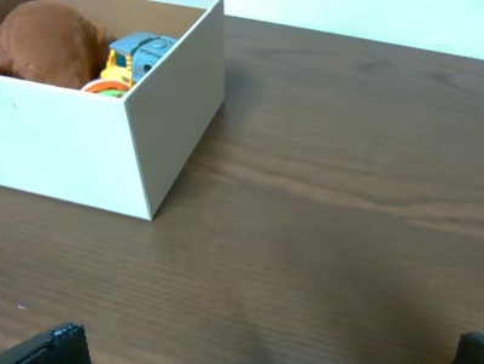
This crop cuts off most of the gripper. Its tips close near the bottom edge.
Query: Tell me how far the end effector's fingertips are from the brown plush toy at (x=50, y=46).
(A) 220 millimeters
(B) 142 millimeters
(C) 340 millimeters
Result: (C)
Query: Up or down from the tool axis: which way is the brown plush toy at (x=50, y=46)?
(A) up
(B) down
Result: (A)
